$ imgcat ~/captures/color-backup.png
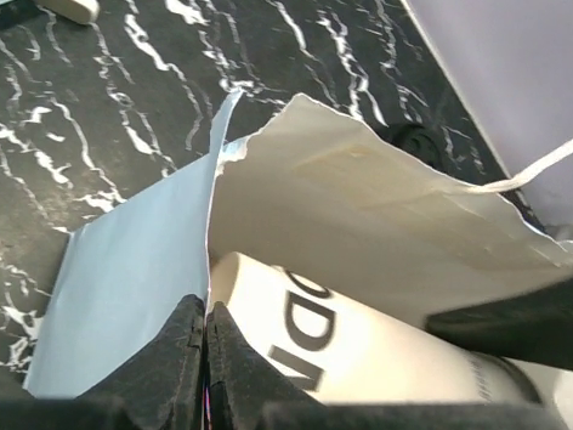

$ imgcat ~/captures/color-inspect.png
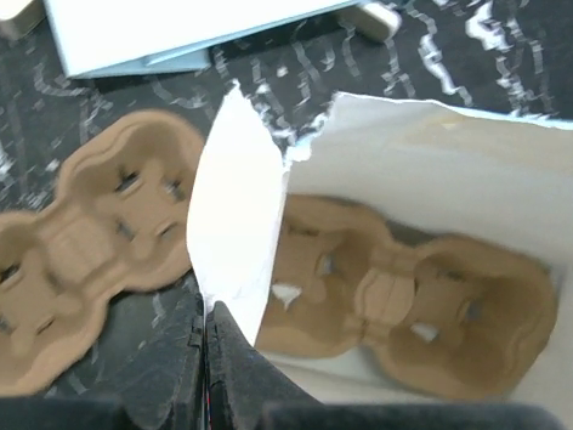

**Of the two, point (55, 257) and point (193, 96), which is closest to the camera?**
Pretty sure it's point (55, 257).

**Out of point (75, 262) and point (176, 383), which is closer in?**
Point (176, 383) is nearer the lens.

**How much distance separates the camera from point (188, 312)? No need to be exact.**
Depth: 13cm.

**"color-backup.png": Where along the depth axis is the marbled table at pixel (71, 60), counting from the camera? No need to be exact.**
39cm, roughly.

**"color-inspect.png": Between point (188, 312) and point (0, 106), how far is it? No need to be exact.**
I get 32cm.

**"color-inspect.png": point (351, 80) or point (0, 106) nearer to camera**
Point (0, 106) is nearer the lens.

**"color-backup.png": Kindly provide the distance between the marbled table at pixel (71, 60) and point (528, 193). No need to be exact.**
Approximately 55cm.

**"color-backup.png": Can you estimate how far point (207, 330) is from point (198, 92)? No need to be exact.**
It comes to 36cm.

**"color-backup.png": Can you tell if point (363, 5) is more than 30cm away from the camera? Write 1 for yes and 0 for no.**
1

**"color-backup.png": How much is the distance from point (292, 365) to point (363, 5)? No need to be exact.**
They're about 49cm apart.

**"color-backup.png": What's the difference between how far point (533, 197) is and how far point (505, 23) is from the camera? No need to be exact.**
9cm, approximately.

